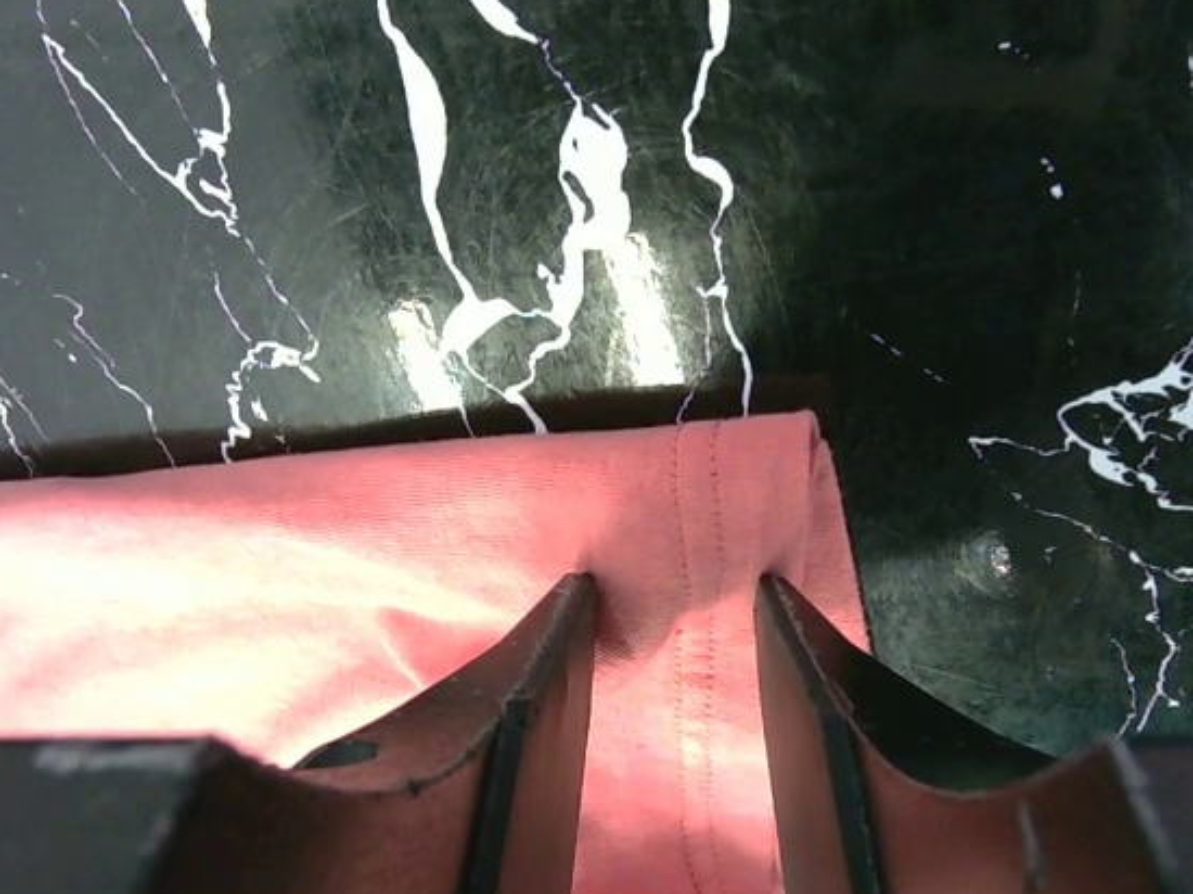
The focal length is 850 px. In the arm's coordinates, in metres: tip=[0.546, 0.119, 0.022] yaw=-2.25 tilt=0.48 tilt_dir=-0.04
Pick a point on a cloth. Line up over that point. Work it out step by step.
Cloth: at (267, 602)
Going straight down, the gripper lands at: (673, 593)
Gap right in the image ~ -0.094 m
Gap up in the image ~ -0.022 m
Image right, in the arm's axes = (cos(yaw), sin(yaw)) = (cos(-2.25), sin(-2.25)) = (-0.628, -0.778)
Image up, in the arm's axes = (-sin(yaw), cos(yaw)) = (0.778, -0.628)
Move = gap right * image right + gap up * image up = -0.094 * (-0.628, -0.778) + (-0.022) * (0.778, -0.628) = (0.042, 0.087) m
Target = tip + move = (0.546, 0.119) + (0.042, 0.087) = (0.588, 0.206) m
Length of the move = sqrt(0.042**2 + 0.087**2) = 0.097 m
Already lined up (within 0.02 m)? 0.097 >= 0.02, so no
